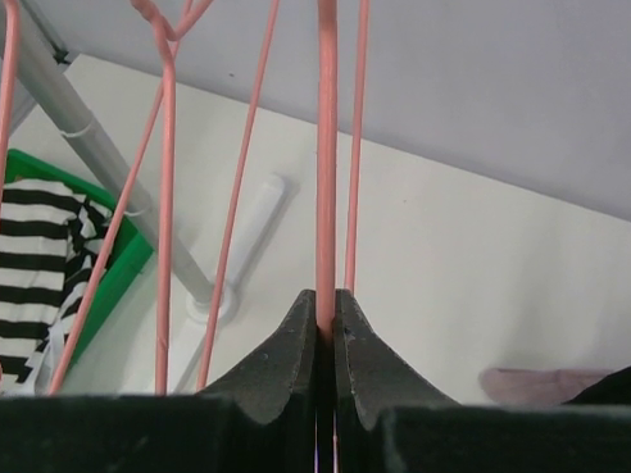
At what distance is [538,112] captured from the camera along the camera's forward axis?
551 mm

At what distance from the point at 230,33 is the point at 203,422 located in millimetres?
679

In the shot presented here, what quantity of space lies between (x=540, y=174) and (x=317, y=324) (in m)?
0.608

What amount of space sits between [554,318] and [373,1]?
1.343 feet

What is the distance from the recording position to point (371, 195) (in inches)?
26.23

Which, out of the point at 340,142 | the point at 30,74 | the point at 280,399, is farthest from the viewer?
the point at 340,142

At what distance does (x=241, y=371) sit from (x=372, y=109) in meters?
0.609

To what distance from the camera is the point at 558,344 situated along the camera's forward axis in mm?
562

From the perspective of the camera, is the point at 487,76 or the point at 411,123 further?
the point at 411,123

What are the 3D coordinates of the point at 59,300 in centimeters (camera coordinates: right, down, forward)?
(-28.5, 7.1, 57.2)

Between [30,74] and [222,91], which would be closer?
[30,74]

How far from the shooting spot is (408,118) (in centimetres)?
64.6

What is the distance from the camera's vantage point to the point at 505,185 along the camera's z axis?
2.159 ft

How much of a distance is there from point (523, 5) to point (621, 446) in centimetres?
50.7

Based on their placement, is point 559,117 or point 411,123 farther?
point 411,123

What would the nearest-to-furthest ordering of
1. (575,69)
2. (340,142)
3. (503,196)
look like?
(575,69) → (503,196) → (340,142)

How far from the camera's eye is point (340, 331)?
0.351 ft

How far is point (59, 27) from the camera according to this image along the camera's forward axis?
79.1cm

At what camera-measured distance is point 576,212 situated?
2.079 ft

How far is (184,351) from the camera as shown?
0.572 m

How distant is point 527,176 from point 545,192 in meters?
0.039

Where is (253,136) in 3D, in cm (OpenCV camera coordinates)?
(-8.8, -14.3, 72.1)

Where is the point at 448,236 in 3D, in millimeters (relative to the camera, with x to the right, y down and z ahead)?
(169, 0, 632)
